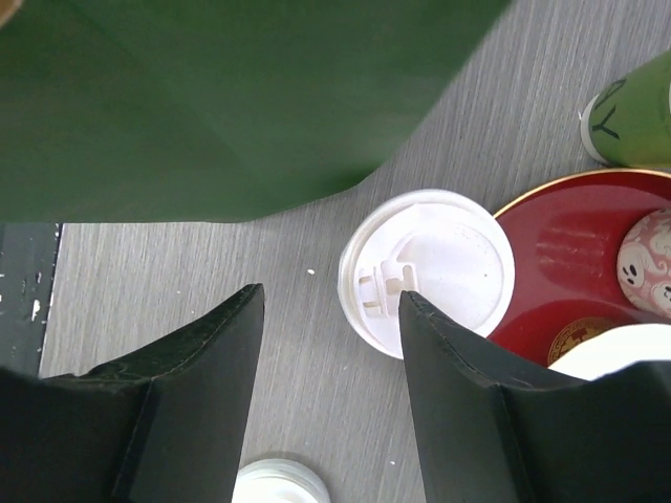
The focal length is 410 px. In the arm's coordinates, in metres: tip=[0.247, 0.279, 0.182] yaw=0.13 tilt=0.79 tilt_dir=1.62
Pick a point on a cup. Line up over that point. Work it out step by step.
Cup: pixel (625, 121)
Going straight down, the gripper lands at: (315, 256)
Gap right in the image ≈ 0.198 m
Gap up in the image ≈ 0.093 m
Image right, in the arm's axes = (cos(yaw), sin(yaw)) = (cos(0.13), sin(0.13)) = (0.992, 0.130)
Image up, in the arm's axes = (-sin(yaw), cos(yaw)) = (-0.130, 0.992)
Move = gap right × image right + gap up × image up = 0.198 × (0.992, 0.130) + 0.093 × (-0.130, 0.992) = (0.184, 0.118) m
New position = tip + move = (0.247, 0.279) + (0.184, 0.118) = (0.431, 0.397) m
Length of the move = √(0.184² + 0.118²) = 0.219 m
Lined up already (within 0.02 m)? 0.219 ≥ 0.02, so no
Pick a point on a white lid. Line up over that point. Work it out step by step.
White lid: pixel (432, 243)
Going straight down, the gripper lands at: (315, 256)
Gap right in the image ≈ 0.053 m
Gap up in the image ≈ 0.018 m
Image right, in the arm's axes = (cos(yaw), sin(yaw)) = (cos(0.13), sin(0.13)) = (0.992, 0.130)
Image up, in the arm's axes = (-sin(yaw), cos(yaw)) = (-0.130, 0.992)
Move = gap right × image right + gap up × image up = 0.053 × (0.992, 0.130) + 0.018 × (-0.130, 0.992) = (0.050, 0.025) m
New position = tip + move = (0.247, 0.279) + (0.050, 0.025) = (0.297, 0.304) m
Length of the move = √(0.050² + 0.025²) = 0.056 m
Lined up already (within 0.02 m)? 0.056 ≥ 0.02, so no
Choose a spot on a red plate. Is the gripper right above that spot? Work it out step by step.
Red plate: pixel (567, 225)
Going straight down, the gripper lands at: (315, 256)
Gap right in the image ≈ 0.196 m
Gap up in the image ≈ 0.025 m
Image right, in the arm's axes = (cos(yaw), sin(yaw)) = (cos(0.13), sin(0.13)) = (0.992, 0.130)
Image up, in the arm's axes = (-sin(yaw), cos(yaw)) = (-0.130, 0.992)
Move = gap right × image right + gap up × image up = 0.196 × (0.992, 0.130) + 0.025 × (-0.130, 0.992) = (0.191, 0.050) m
New position = tip + move = (0.247, 0.279) + (0.191, 0.050) = (0.438, 0.329) m
Length of the move = √(0.191² + 0.050²) = 0.197 m
Lined up (within 0.02 m)? 0.197 ≥ 0.02, so no
